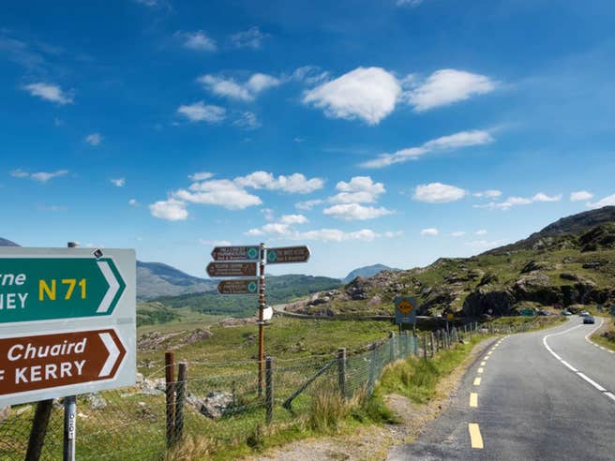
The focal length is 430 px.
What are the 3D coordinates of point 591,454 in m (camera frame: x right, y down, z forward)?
(4.83, 3.85, 7.83)

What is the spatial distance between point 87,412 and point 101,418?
0.41m

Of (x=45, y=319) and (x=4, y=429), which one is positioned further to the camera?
(x=4, y=429)

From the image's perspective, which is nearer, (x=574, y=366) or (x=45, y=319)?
(x=45, y=319)

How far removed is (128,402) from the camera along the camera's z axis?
37.5ft

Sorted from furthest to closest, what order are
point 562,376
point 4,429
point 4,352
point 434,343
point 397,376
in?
point 434,343 → point 562,376 → point 397,376 → point 4,429 → point 4,352

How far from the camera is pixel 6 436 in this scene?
7.38m

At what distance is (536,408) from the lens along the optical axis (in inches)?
452

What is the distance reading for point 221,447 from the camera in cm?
708

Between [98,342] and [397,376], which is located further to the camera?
[397,376]

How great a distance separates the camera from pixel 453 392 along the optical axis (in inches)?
546

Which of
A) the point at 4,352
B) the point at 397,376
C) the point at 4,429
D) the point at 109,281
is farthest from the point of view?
the point at 397,376

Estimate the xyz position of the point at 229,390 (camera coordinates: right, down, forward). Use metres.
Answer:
(-3.07, 6.21, 16.67)

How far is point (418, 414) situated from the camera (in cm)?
1062

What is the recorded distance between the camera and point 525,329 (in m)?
57.1

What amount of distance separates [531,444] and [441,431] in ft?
5.38

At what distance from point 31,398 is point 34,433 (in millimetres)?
680

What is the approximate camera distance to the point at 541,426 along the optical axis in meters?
9.66

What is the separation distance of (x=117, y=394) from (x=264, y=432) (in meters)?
6.04

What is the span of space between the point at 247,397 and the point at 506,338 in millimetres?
35571

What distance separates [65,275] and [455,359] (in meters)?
22.0

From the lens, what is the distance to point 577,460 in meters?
7.53

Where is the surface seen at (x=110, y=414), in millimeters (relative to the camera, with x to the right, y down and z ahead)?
(-4626, 4313, 9842)
